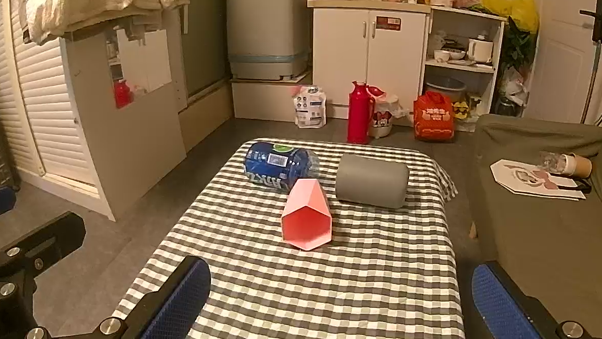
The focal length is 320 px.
If this scene were split into depth-ordered layers for compositing, would the layer for the blue bottle at 276,165 sit above the layer for the red flask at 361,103? yes
Is it correct to say that the red flask sits farther from the camera than the blue bottle at 276,165? yes
If you cut the photo vertically between the blue bottle at 276,165 and the grey cylinder at 370,182, would the grey cylinder at 370,182 be on the right-hand piece? yes
If the blue bottle at 276,165 is towed to the right on screen, is it being pulled toward the grey cylinder at 370,182? yes
